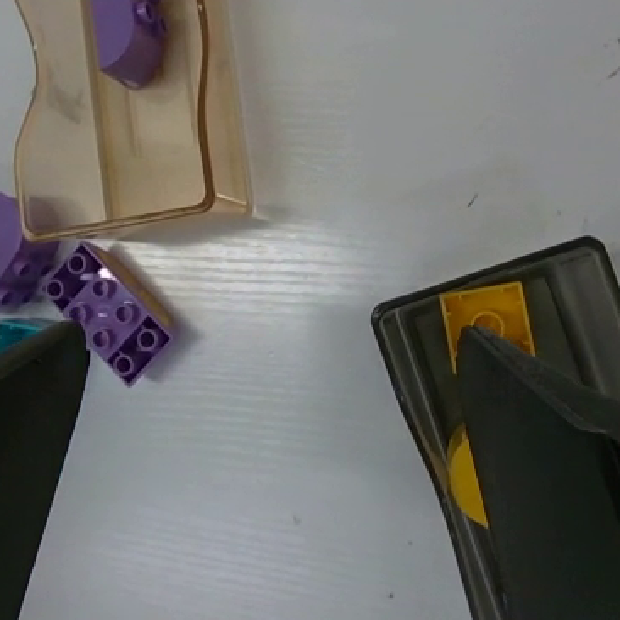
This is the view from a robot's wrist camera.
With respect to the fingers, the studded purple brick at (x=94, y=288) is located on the left.
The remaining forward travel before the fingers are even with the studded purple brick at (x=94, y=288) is 10 centimeters.
